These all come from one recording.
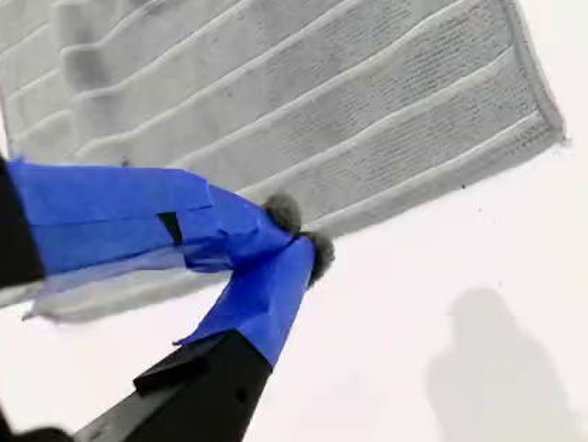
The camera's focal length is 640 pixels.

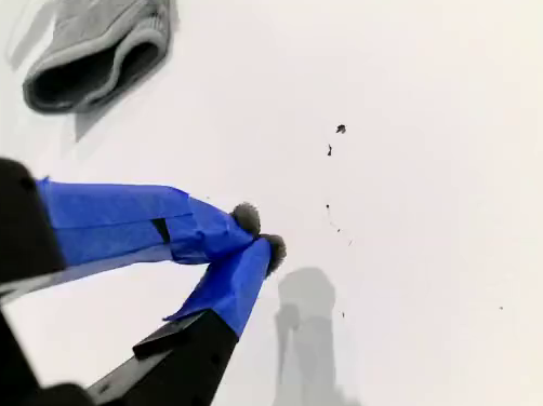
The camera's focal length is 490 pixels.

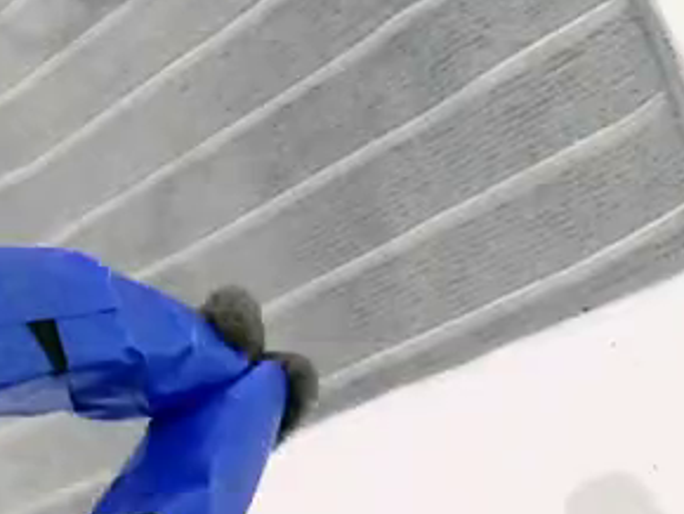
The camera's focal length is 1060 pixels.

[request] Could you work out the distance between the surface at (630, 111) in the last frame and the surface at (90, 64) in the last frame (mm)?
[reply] roughly 145 millimeters
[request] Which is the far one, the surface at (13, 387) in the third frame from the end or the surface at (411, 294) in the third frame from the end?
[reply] The surface at (13, 387) in the third frame from the end is deeper.
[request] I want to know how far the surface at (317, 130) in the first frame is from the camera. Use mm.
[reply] 225 millimeters or so.
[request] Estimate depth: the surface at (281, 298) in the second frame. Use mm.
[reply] I'd say 167 millimeters.
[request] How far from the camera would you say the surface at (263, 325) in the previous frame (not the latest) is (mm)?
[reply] I'd say 168 millimeters.
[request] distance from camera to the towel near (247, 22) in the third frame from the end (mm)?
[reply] The depth is 238 millimeters.
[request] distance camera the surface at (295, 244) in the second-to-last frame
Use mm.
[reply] 170 millimeters from the camera.
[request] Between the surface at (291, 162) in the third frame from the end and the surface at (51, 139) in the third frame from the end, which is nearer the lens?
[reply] The nearer one is the surface at (291, 162) in the third frame from the end.
